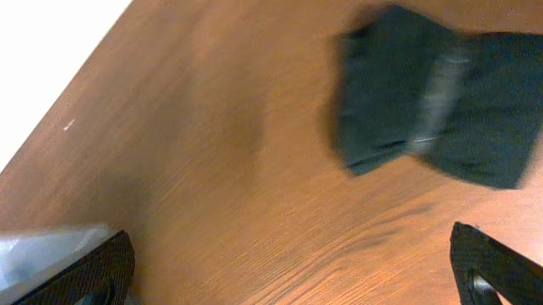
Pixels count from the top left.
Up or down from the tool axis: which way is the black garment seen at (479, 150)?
It's down in the gripper's frame.
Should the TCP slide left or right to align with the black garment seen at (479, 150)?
Right, as far as I can tell.
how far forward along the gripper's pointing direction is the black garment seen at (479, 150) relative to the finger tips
14cm in the pointing direction.
